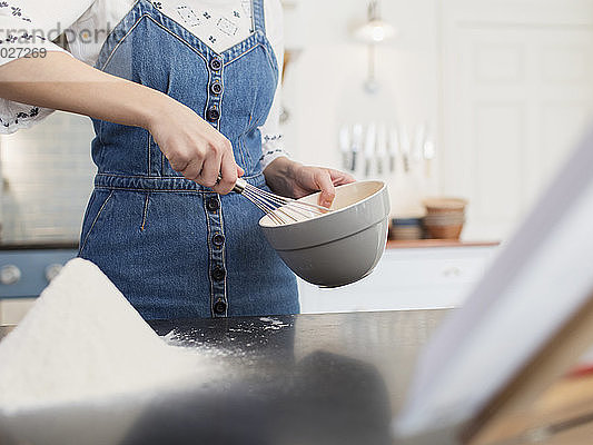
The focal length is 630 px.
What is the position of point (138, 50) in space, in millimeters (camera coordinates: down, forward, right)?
(-217, 794, -200)

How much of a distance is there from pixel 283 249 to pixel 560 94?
256cm

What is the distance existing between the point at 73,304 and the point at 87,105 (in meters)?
0.27

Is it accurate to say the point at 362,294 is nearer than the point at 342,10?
Yes

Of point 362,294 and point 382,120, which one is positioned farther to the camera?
point 382,120

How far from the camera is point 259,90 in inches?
34.5

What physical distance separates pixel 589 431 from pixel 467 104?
269 cm

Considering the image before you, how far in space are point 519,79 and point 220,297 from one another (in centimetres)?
239

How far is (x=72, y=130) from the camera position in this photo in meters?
2.37

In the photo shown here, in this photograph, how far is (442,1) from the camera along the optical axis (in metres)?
2.73

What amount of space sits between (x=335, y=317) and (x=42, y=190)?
6.62 feet

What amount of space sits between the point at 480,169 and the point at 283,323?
238 cm

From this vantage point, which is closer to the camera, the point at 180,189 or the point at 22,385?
the point at 22,385

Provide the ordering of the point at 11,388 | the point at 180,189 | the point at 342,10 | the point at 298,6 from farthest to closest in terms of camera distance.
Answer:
1. the point at 342,10
2. the point at 298,6
3. the point at 180,189
4. the point at 11,388

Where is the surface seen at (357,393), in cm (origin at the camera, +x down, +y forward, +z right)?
(10, 38, 4)

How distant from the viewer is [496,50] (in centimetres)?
278

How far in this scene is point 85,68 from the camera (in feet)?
2.07

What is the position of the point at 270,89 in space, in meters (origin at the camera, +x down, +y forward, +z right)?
(-0.19, 0.91, -0.04)

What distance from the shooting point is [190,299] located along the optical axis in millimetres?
783

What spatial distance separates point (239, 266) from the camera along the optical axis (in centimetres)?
82

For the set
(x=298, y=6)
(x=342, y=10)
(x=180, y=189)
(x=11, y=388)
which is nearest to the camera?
(x=11, y=388)

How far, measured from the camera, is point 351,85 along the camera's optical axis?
2693 mm

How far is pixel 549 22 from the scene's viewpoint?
280 centimetres
